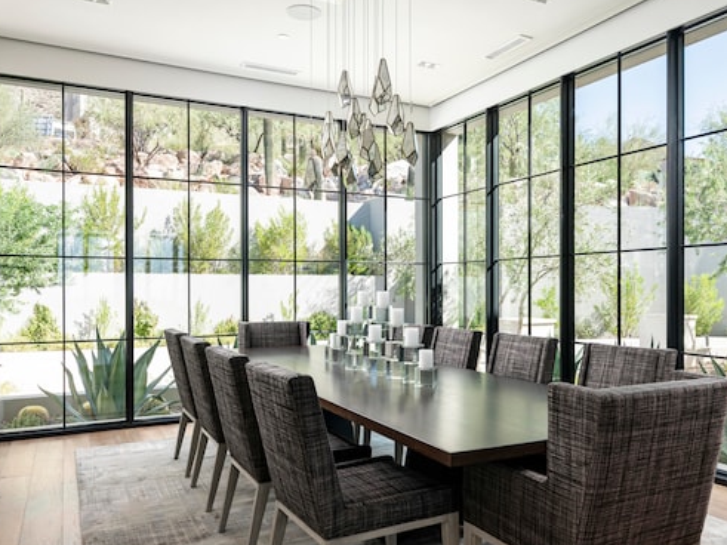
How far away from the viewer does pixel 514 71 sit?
522 centimetres

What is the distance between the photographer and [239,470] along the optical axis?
2.81m

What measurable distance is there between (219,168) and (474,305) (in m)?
2.59

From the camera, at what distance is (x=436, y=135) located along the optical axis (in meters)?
6.51

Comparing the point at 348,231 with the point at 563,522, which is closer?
the point at 563,522

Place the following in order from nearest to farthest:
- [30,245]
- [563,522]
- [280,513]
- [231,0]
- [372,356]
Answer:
[563,522], [280,513], [372,356], [231,0], [30,245]

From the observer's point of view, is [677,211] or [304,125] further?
[304,125]

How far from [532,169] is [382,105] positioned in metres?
2.28

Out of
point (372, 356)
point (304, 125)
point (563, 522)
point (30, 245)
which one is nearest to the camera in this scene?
point (563, 522)

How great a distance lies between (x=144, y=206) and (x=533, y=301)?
3277 mm

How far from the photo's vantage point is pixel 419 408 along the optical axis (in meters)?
2.36

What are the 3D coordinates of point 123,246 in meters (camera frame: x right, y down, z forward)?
(-1.93, -0.21, 5.28)

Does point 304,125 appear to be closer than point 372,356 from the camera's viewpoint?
No

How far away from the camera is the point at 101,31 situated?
15.4ft

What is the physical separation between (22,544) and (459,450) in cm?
219

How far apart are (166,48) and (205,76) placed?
0.55 metres

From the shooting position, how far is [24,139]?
500 cm

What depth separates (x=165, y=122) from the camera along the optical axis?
5436 mm

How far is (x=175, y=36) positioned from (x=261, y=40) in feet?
2.00

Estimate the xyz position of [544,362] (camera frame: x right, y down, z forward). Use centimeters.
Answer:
(94, 46, 322)

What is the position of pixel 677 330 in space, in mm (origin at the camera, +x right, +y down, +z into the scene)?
(1928, 359, 3777)

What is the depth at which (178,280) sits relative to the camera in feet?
17.9

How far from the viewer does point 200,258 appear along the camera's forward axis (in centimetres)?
553
